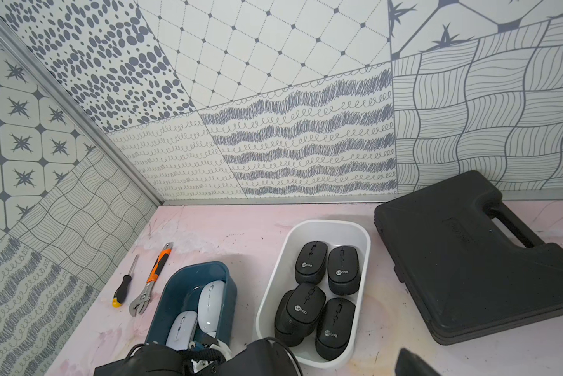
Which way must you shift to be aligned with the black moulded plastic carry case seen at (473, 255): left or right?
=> right
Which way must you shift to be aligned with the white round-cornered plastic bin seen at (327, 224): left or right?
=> right
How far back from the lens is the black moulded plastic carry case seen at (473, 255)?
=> about 373 millimeters
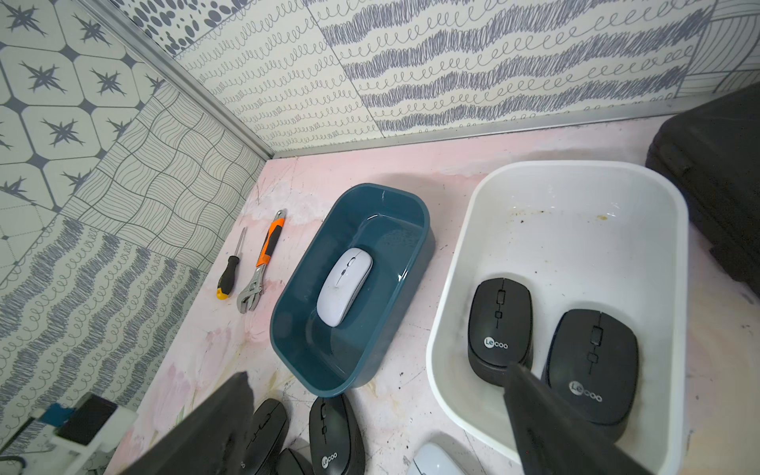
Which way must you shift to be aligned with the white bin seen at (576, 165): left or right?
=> right
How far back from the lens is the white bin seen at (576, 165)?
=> about 257 millimeters
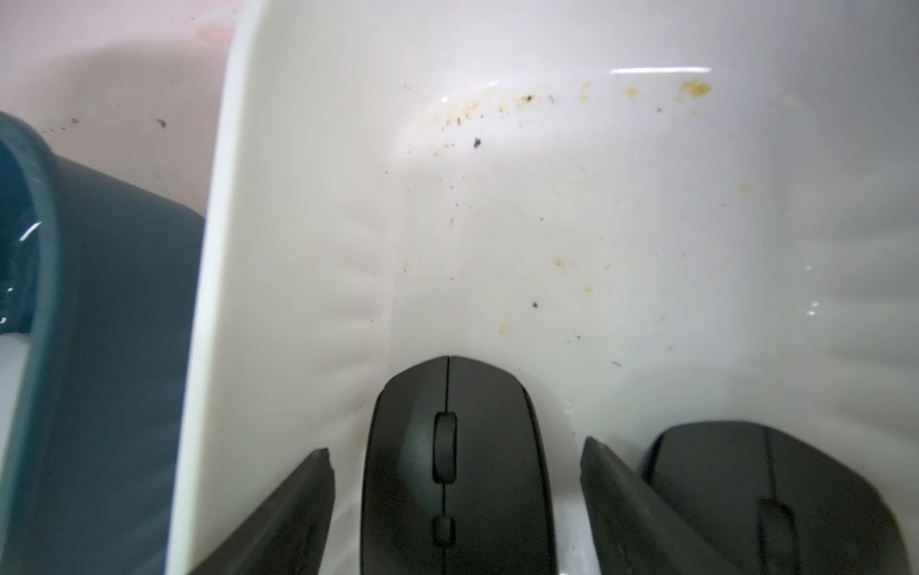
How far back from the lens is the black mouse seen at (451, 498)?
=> about 90 millimeters
